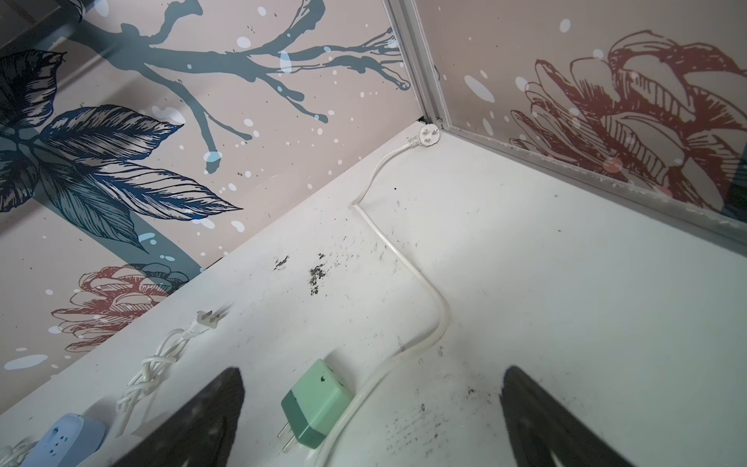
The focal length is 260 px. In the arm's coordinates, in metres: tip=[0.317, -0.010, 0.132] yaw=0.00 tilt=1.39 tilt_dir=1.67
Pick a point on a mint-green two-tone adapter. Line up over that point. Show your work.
Mint-green two-tone adapter: pixel (317, 399)
Spot straight below the gripper: (460, 461)
Error right in the image ≈ -0.095 m
Error up in the image ≈ 0.041 m
Image right, in the arm's axes = (cos(yaw), sin(yaw)) = (cos(0.00), sin(0.00)) = (1.000, 0.000)
Image up, in the arm's axes = (-sin(yaw), cos(yaw)) = (0.000, 1.000)
Move = error right · image right + error up · image up = -0.095 · (1.000, 0.000) + 0.041 · (0.000, 1.000) = (-0.095, 0.041) m
New position = tip + move = (0.317, -0.010) + (-0.095, 0.041) = (0.222, 0.031) m
Distance to move = √((-0.095)² + 0.041²) = 0.103 m
Lined up to begin with (within 0.02 m)? 0.103 ≥ 0.02, so no
